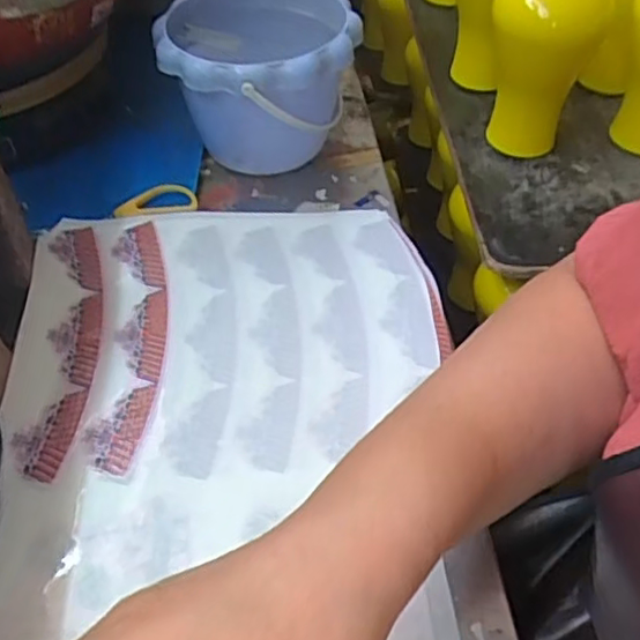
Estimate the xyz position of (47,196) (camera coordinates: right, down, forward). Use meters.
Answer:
(-0.226, -0.102, 0.575)

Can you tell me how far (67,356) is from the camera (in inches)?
17.96

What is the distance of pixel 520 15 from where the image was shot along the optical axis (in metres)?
0.615

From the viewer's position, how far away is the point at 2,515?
1.276 feet

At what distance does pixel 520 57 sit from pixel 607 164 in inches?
6.11

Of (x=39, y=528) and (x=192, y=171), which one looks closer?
(x=39, y=528)

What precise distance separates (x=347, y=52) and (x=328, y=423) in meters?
0.274

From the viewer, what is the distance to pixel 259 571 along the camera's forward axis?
0.216 m

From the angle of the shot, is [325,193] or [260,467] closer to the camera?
[260,467]

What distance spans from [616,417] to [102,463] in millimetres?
277

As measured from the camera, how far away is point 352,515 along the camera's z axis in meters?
0.228

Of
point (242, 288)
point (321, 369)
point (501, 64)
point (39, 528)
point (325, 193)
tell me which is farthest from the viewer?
point (501, 64)

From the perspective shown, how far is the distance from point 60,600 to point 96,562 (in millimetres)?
24

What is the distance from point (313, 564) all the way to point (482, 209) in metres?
0.507

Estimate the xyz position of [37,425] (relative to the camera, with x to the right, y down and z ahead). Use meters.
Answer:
(-0.171, 0.064, 0.422)

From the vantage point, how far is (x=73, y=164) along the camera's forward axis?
1.930ft

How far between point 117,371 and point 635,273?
308 mm

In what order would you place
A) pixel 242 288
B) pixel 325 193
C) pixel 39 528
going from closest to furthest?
pixel 39 528 < pixel 242 288 < pixel 325 193

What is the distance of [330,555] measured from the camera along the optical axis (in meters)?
0.218

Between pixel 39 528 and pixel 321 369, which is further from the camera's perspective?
pixel 321 369

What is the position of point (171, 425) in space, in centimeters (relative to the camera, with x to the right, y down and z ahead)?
(-9.0, 6.4, 42.4)

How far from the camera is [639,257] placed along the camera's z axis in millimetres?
297

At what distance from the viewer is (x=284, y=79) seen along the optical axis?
1.604 ft
